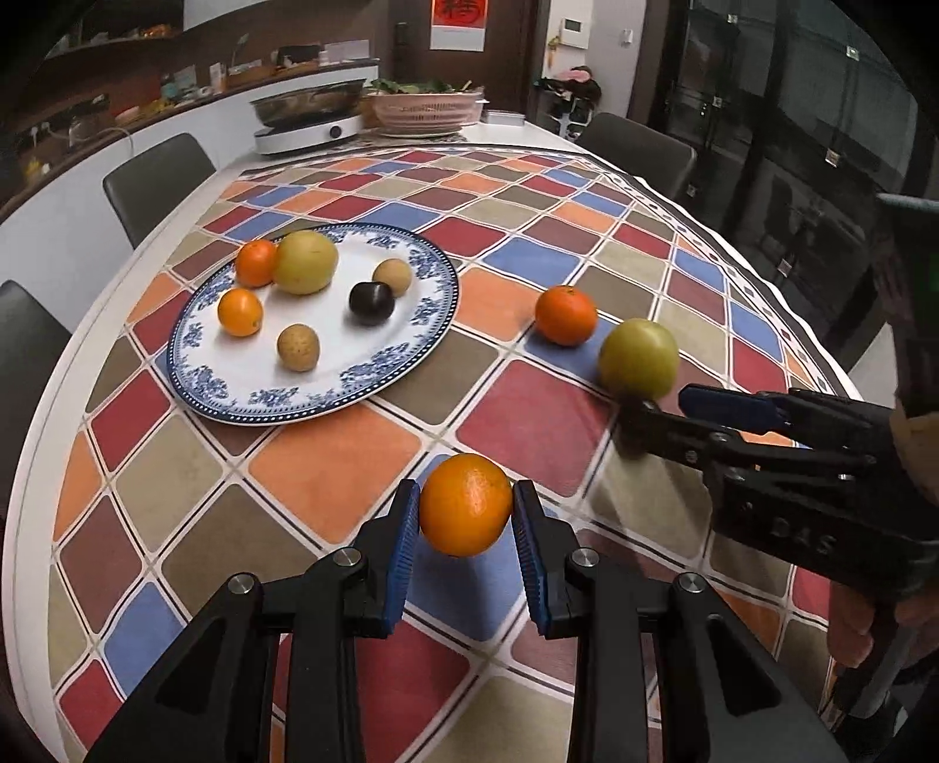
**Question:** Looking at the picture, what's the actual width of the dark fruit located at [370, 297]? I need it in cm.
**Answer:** Looks like 2.8 centimeters.

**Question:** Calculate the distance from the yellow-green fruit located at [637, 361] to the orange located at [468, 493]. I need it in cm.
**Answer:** About 12.1 centimeters, straight-line.

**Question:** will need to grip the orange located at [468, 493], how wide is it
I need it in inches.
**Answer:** roughly 1.1 inches

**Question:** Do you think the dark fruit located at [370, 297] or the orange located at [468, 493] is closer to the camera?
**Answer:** That would be the orange.

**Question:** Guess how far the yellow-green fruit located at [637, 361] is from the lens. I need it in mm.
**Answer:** Its depth is about 173 millimeters.

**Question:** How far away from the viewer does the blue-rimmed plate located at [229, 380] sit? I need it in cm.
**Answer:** Somewhere near 18.2 centimeters.

